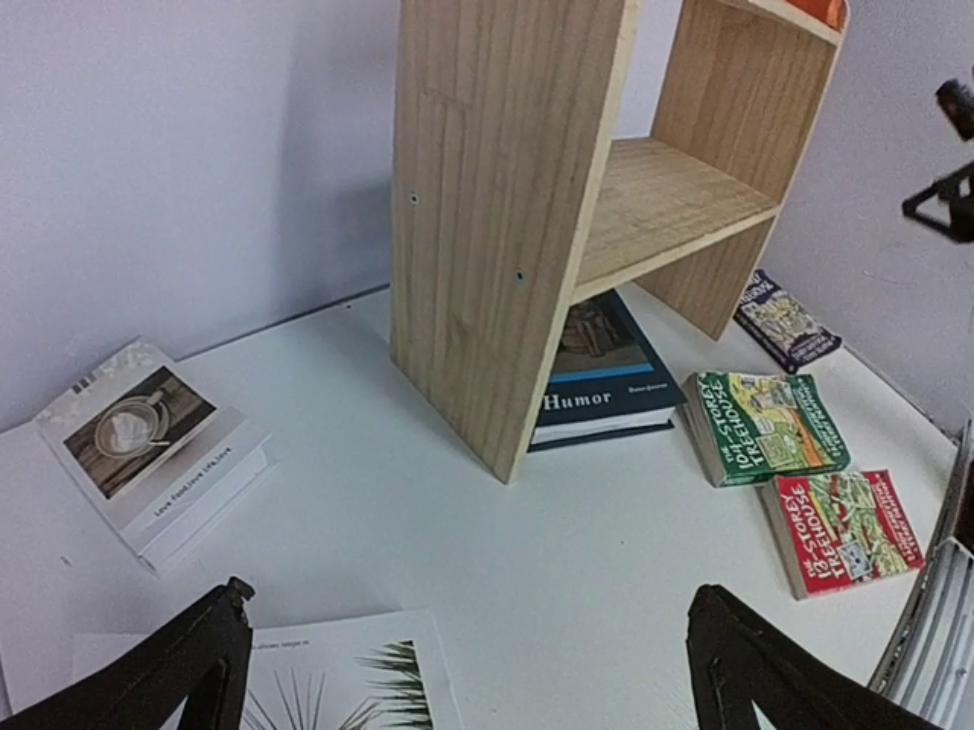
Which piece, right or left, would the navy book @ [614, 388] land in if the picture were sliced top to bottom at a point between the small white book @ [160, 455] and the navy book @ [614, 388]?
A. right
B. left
A
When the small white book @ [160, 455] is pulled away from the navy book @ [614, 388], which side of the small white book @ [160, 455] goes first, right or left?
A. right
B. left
B
